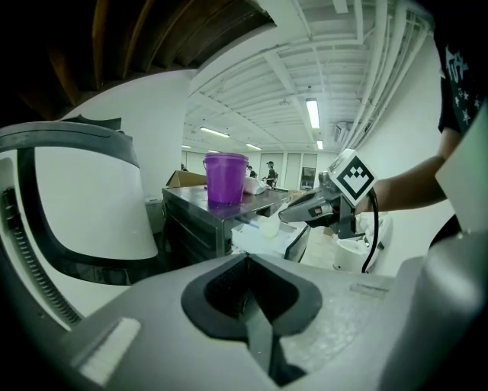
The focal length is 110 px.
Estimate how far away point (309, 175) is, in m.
4.404
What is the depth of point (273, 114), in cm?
261.2
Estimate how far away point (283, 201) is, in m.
0.523
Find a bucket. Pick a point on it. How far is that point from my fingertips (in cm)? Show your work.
Where the fingertips would meet: pixel (252, 249), depth ≈ 11.0 cm
Bucket: pixel (226, 169), depth ≈ 36.6 cm
Ahead = object depth - fingertip depth = 36.6 - 11.0 = 25.6 cm
Right of the fingertips ≈ -6.9 cm
Down from the fingertips ≈ -14.4 cm
Straight-line distance = √(ahead² + right² + down²) = √(25.6² + (-6.9)² + (-14.4)²) = 30.2 cm
